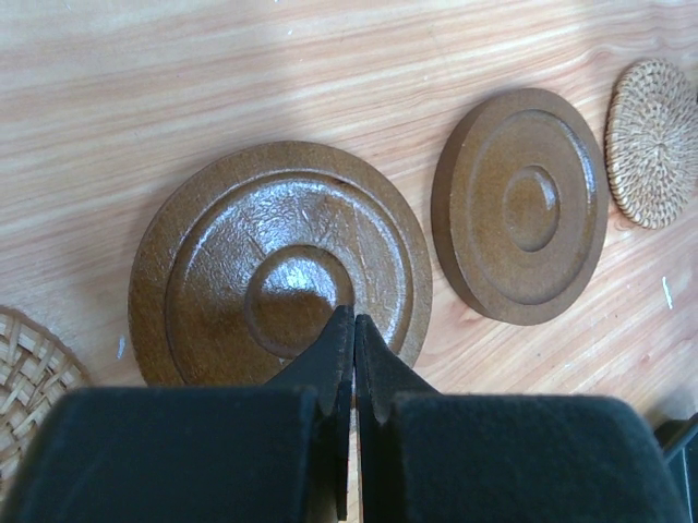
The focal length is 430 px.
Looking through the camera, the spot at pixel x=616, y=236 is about 9.9 inches away.
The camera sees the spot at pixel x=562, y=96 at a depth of 8.5 inches.
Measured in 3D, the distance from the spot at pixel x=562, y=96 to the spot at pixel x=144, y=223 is 8.1 inches.
